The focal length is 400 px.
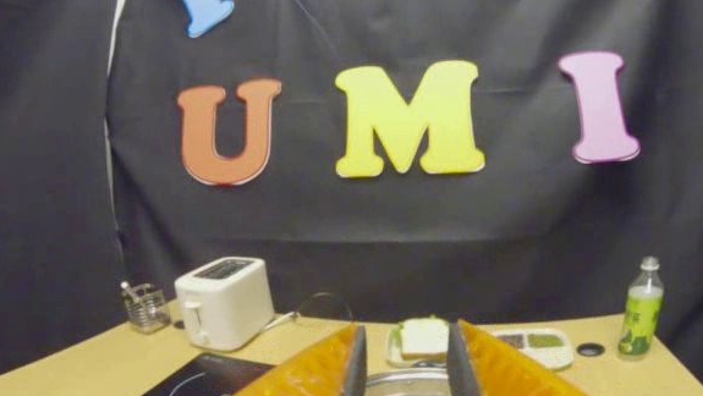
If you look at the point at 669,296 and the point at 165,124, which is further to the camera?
the point at 165,124

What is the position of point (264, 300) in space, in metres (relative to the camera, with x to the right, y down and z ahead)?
(-0.208, 0.272, 0.888)

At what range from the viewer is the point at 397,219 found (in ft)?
3.200

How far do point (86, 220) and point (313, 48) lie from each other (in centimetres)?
85.3

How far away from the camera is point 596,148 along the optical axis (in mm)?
806

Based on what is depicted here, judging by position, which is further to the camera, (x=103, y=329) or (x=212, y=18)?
(x=212, y=18)

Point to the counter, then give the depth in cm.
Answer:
(105, 390), 50.8 cm

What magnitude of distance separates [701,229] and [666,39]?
0.579m

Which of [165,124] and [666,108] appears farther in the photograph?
[165,124]

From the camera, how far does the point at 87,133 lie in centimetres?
96.7

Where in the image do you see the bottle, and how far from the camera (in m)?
(641, 314), 0.484 m

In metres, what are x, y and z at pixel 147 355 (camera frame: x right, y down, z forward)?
(-0.422, 0.361, 0.663)

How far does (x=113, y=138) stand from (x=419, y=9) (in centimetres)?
103.4

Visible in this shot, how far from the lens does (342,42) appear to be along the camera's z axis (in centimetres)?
99.6

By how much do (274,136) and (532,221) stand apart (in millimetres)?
700

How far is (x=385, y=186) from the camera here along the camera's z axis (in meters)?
0.982

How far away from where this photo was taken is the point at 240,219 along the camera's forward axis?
1039 millimetres

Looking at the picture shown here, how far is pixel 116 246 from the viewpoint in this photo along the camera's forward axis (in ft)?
3.275

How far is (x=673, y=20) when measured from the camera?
687 millimetres

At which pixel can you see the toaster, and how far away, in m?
(225, 302), 0.717 m
